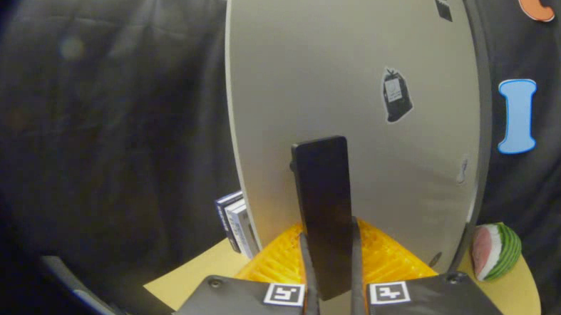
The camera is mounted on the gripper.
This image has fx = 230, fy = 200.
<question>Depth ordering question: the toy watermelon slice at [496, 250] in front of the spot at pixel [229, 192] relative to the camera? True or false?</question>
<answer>True.</answer>
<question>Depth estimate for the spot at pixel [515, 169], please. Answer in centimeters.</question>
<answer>46.8 cm.</answer>
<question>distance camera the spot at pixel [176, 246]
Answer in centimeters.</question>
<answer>78.5 cm.</answer>
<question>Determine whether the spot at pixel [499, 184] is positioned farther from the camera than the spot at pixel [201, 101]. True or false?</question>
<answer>False.</answer>
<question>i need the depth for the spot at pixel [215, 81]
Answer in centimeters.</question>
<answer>86.3 cm.</answer>
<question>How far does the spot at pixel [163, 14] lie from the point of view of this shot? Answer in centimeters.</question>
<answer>63.0 cm.</answer>
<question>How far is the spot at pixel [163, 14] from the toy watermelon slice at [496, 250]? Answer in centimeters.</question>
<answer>136.6 cm.</answer>
